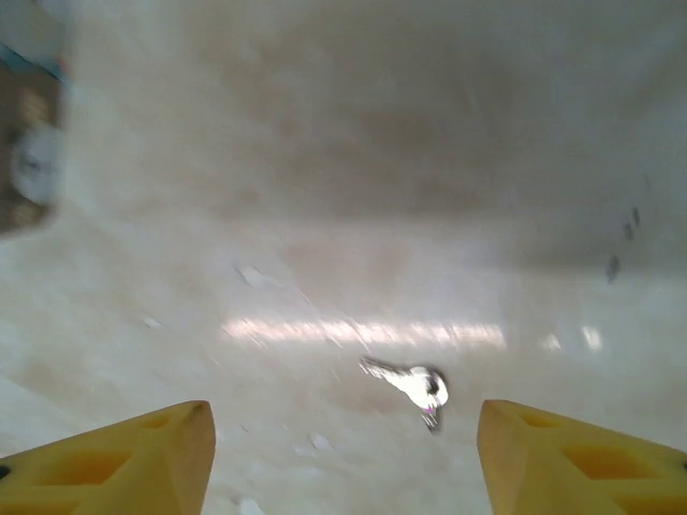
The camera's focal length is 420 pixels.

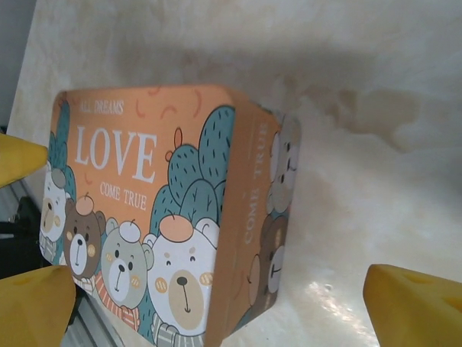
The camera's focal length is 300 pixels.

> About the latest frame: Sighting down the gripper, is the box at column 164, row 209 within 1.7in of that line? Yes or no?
yes
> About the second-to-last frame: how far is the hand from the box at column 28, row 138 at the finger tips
approximately 5.7in
